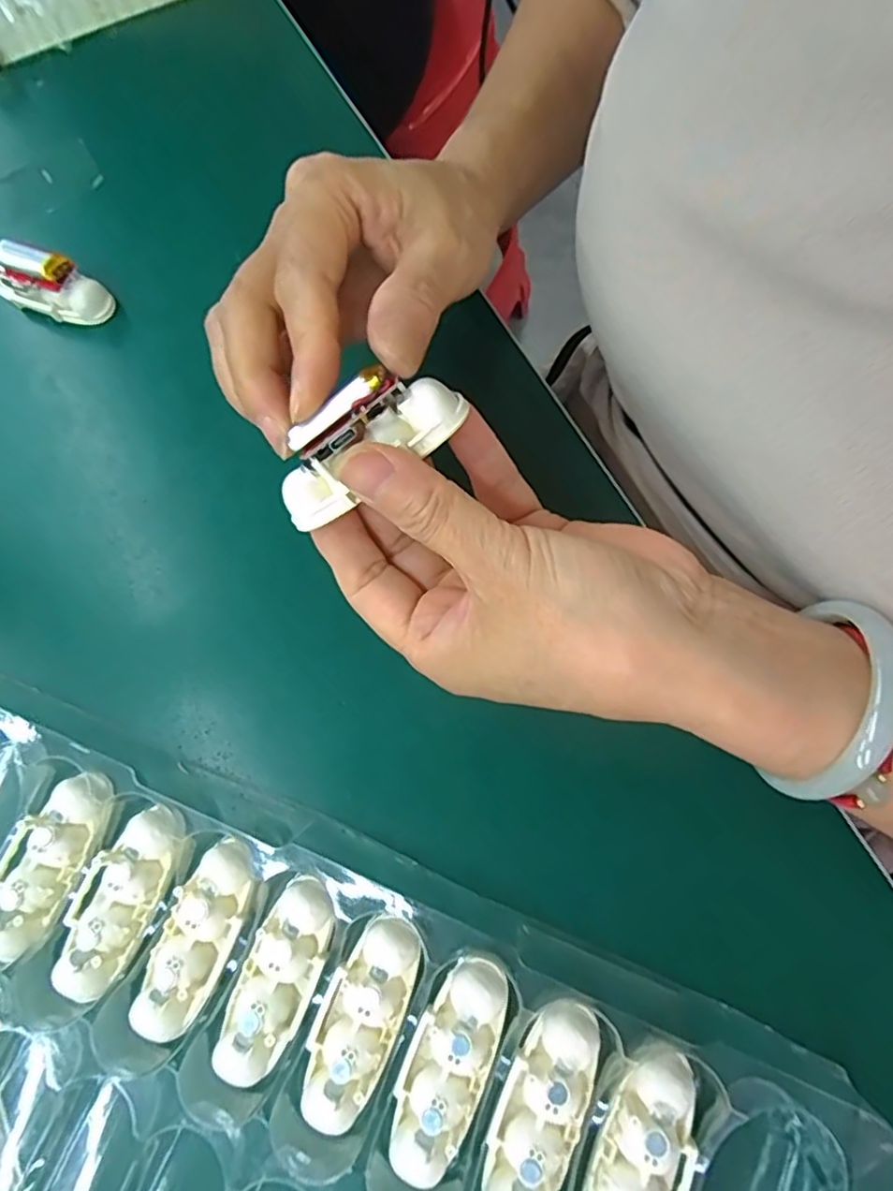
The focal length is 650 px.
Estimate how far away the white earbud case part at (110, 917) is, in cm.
22.1
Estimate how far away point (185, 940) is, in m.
0.210
